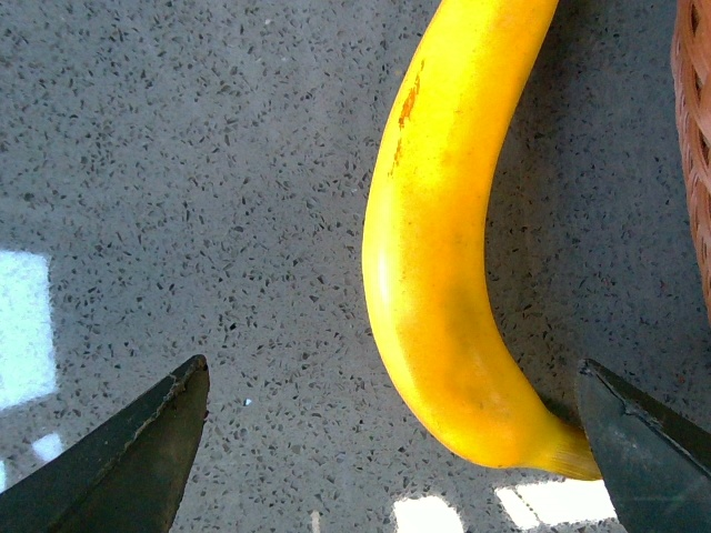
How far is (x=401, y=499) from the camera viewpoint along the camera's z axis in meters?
0.16

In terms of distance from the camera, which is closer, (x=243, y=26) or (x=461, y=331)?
(x=461, y=331)

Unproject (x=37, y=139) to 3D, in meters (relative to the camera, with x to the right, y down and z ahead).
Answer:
(-0.120, -0.050, 0.165)

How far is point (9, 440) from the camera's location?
0.16 meters

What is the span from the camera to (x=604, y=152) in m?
0.17

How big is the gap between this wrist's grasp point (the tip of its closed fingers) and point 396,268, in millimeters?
37

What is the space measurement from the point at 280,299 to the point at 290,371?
0.03 meters

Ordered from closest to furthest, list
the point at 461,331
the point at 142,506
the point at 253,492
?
1. the point at 142,506
2. the point at 461,331
3. the point at 253,492

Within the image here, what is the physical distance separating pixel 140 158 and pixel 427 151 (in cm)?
10.8

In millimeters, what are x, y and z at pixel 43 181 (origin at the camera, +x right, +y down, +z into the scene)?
(-117, -34, 164)

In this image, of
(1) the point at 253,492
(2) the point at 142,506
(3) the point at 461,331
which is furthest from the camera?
(1) the point at 253,492

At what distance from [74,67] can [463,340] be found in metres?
0.17

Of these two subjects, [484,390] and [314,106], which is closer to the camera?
[484,390]

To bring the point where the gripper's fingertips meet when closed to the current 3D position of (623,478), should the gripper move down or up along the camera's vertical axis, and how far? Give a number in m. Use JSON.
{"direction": "down", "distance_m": 0.017}

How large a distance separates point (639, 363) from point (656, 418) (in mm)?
101

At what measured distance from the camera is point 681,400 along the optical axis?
0.16 metres

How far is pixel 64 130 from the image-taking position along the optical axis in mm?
165

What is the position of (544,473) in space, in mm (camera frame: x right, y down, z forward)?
(69, 74, 161)

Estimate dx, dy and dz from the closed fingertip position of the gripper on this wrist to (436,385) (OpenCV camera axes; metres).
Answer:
(0.015, 0.010, 0.027)

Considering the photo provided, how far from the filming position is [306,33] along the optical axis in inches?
6.66

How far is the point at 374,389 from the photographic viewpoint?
6.38 inches

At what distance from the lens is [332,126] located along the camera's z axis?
0.549 ft

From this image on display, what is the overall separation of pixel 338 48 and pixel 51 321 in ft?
0.49

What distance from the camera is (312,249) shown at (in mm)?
165

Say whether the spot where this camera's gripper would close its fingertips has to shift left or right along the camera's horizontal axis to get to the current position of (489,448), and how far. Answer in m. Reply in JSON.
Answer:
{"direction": "right", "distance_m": 0.032}

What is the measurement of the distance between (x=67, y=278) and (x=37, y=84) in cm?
7.5
